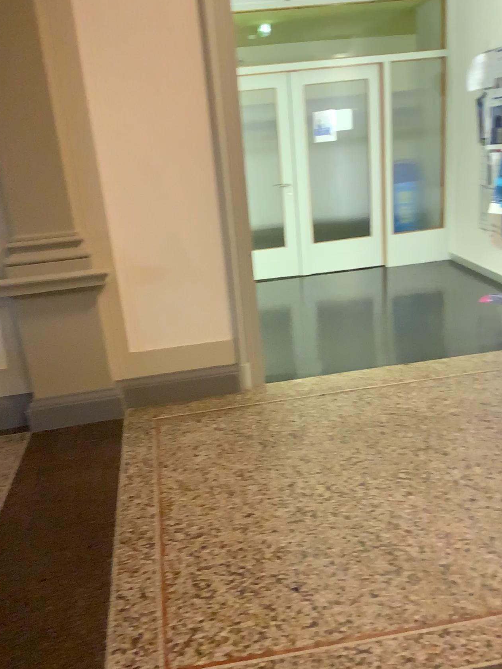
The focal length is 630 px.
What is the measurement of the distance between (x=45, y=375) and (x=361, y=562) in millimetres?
2209

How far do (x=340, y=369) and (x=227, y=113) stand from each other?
5.91ft

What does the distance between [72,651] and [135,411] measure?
1.89m

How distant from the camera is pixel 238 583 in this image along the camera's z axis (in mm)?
2265

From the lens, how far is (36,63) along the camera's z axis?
3288mm

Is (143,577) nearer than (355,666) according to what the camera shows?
No

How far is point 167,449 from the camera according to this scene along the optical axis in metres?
3.31

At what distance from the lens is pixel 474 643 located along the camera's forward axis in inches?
75.9

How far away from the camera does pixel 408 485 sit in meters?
2.79

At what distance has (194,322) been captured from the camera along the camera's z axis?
12.7 ft

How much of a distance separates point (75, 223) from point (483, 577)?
270 cm

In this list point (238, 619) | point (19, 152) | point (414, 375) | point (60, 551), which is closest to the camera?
point (238, 619)

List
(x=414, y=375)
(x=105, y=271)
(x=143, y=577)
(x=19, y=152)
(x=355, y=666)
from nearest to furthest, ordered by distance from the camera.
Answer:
(x=355, y=666) < (x=143, y=577) < (x=19, y=152) < (x=105, y=271) < (x=414, y=375)

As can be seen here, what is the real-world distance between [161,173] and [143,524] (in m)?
1.95

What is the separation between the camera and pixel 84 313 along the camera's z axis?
3.65 metres

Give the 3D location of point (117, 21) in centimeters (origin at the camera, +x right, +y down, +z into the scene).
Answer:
(-71, -165, 332)

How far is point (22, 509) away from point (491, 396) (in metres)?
2.55

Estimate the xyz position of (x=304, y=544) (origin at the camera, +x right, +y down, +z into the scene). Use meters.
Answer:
(0.21, 0.82, 2.45)

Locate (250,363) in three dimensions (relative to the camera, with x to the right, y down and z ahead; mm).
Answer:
(0, 185, 3998)

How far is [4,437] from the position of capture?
364cm

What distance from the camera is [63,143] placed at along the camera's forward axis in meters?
3.44

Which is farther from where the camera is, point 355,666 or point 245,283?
point 245,283

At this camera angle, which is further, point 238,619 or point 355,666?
point 238,619
